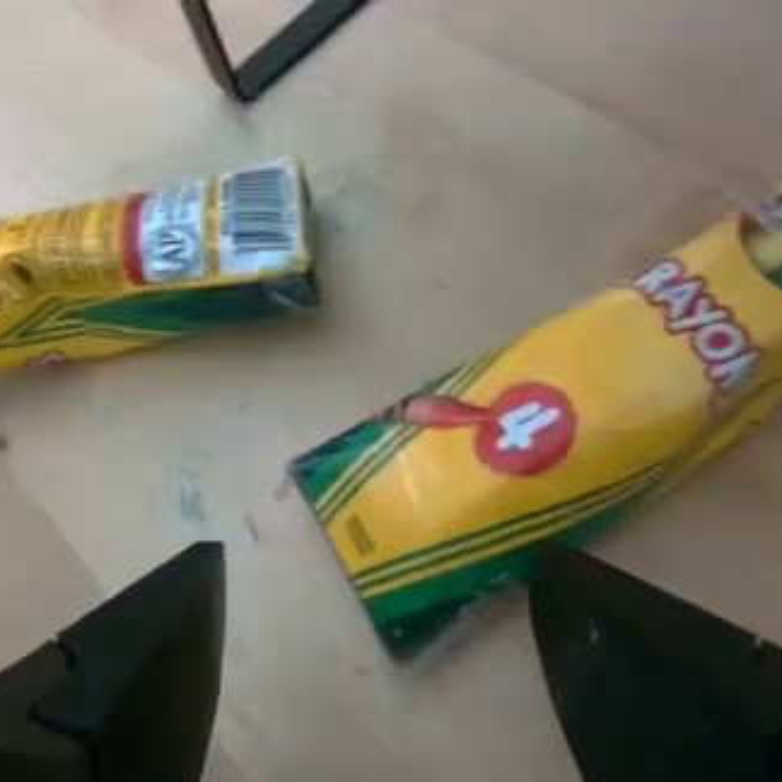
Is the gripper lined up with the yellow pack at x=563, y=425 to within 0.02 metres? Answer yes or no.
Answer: no
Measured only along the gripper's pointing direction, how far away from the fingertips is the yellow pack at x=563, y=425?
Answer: 10 millimetres
